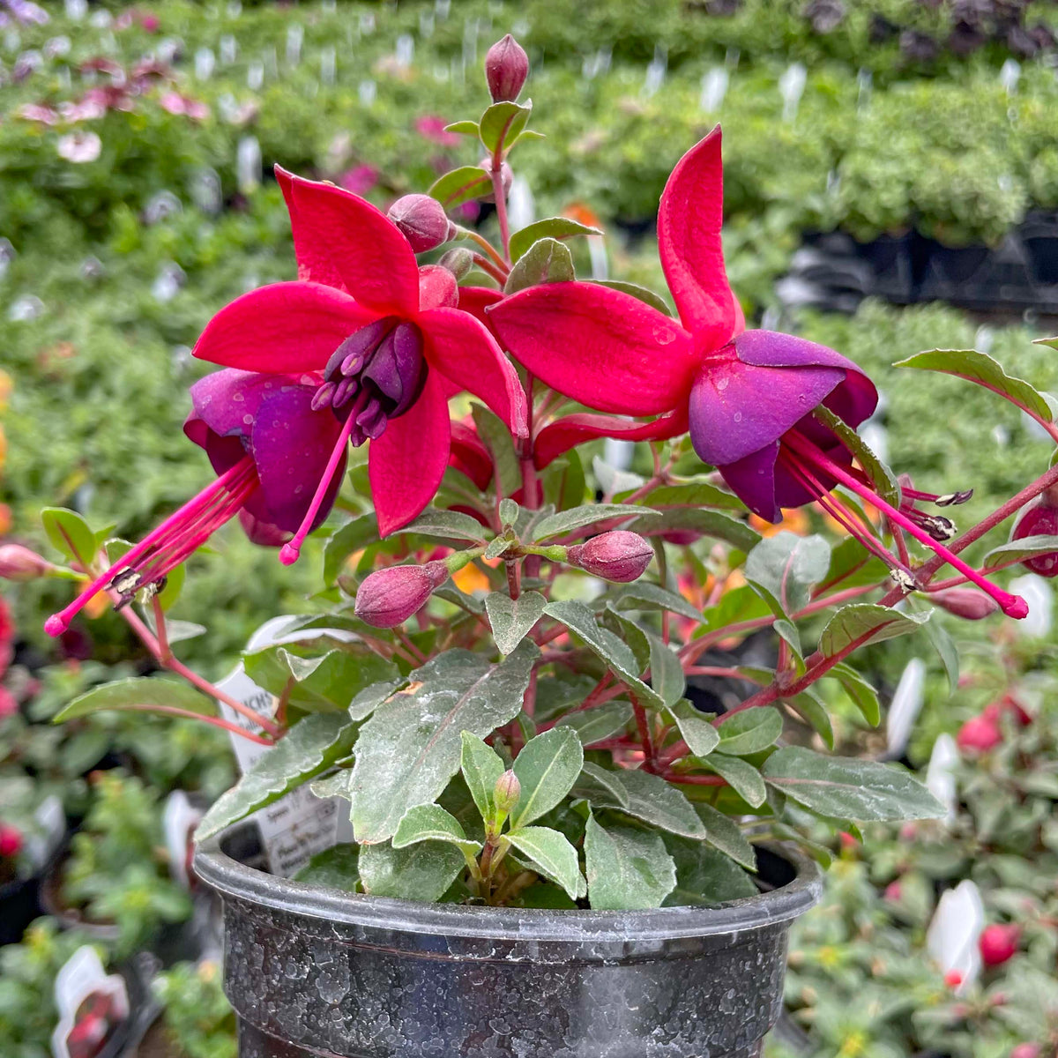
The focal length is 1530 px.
Could a parallel gripper set to 0.08 meters close around the red and purple fuchsia flower at <709, 376>? (Y/N)
Y.
Could a parallel gripper set to 0.01 meters close around the white plastic tag in background at <300, 805>? (Y/N)
N.
The white plastic tag in background at <300, 805> vs the pink stamen filament at <904, 523>, which is nearer the lens?
The pink stamen filament.
What's the physical length of the red and purple fuchsia flower at <709, 376>?
Roughly 0.094 meters.
